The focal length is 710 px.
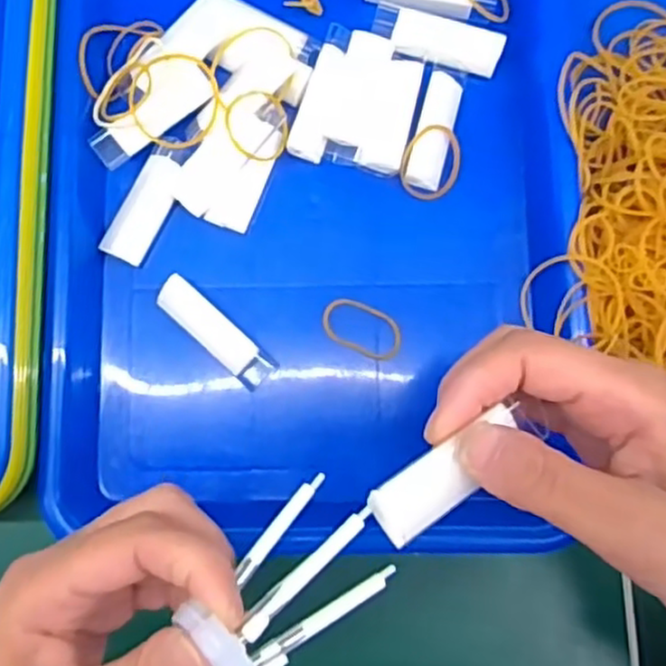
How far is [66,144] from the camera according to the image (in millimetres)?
332

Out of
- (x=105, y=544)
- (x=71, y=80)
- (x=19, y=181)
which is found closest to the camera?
(x=105, y=544)

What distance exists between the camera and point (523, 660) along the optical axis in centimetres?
35.8

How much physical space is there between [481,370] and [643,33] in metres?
0.243

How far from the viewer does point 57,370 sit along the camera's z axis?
0.323 meters

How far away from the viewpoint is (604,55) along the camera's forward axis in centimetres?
36.4

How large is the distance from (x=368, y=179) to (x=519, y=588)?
0.216m

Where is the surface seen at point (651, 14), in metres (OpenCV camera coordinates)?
(0.167, -0.167, 0.371)

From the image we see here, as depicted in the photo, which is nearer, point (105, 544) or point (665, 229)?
point (105, 544)

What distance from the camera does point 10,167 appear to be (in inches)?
11.92

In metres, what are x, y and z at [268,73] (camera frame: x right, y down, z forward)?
(-0.032, -0.129, 0.344)

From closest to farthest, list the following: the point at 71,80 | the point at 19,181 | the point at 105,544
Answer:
1. the point at 105,544
2. the point at 19,181
3. the point at 71,80

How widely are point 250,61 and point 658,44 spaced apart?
21.1cm

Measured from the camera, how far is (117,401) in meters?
0.344

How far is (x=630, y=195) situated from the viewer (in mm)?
338

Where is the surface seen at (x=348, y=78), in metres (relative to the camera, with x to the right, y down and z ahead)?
(0.007, -0.127, 0.346)

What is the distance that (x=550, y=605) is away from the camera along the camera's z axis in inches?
14.13

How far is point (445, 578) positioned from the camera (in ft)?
1.201

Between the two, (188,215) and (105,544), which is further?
(188,215)

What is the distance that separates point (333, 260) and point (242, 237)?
4.8 cm

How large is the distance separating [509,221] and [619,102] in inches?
3.13

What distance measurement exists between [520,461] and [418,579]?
166 millimetres
